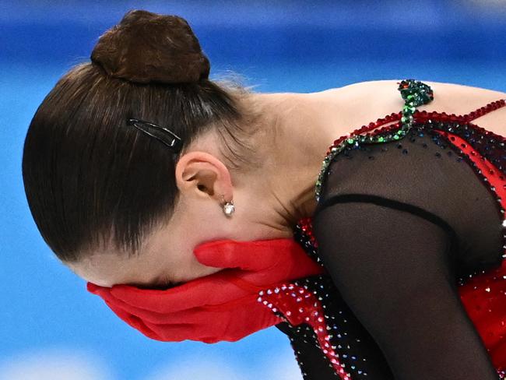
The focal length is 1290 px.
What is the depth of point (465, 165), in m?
1.005
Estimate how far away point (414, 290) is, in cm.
96.8
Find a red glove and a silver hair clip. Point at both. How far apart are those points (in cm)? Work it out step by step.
Red glove: at (213, 293), depth ≈ 106.8 cm
Silver hair clip: at (158, 133), depth ≈ 99.9 cm
Gap across the image ≈ 13.5 cm
Depth gap = 106.8 - 99.9 = 6.9 cm
Total distance = √(gap across the image² + depth gap²) = √(13.5² + 6.9²) = 15.2 cm
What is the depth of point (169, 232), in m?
1.027
